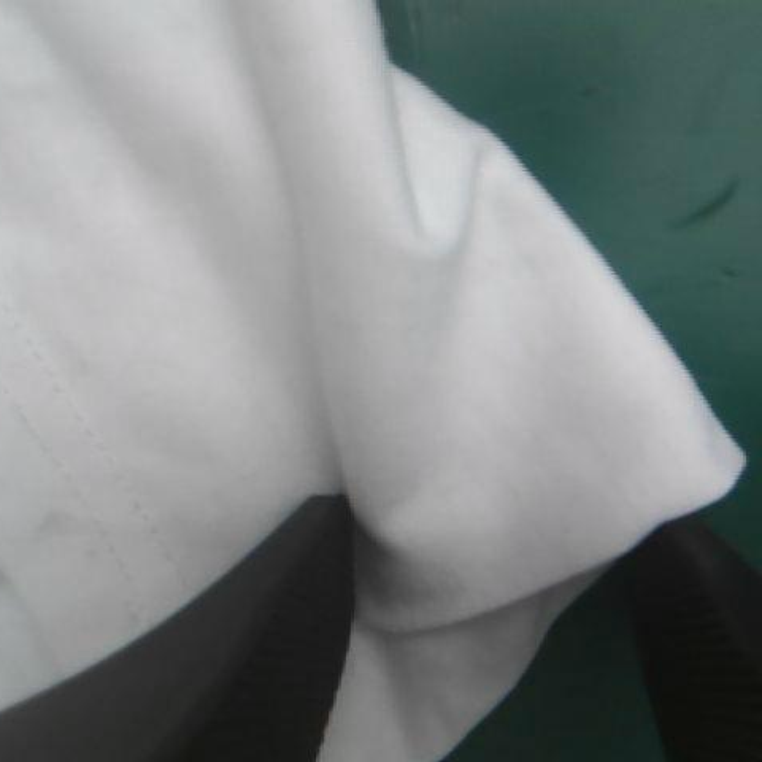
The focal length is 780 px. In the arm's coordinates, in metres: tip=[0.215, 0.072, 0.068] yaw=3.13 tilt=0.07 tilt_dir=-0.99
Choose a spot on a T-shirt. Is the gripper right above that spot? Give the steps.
T-shirt: pixel (216, 284)
Going straight down, the gripper lands at: (491, 550)
Error right in the picture ≈ -0.038 m
Error up in the picture ≈ 0.042 m
Picture right, in the arm's axes = (cos(yaw), sin(yaw)) = (cos(3.13), sin(3.13)) = (-1.000, 0.012)
Picture up, in the arm's axes = (-sin(yaw), cos(yaw)) = (-0.012, -1.000)
Move = error right · picture right + error up · picture up = -0.038 · (-1.000, 0.012) + 0.042 · (-0.012, -1.000) = (0.037, -0.042) m
Target = tip + move = (0.215, 0.072) + (0.037, -0.042) = (0.252, 0.030) m
Length of the move = √(0.037² + (-0.042)²) = 0.056 m
Lined up (within 0.02 m)? 0.056 ≥ 0.02, so no
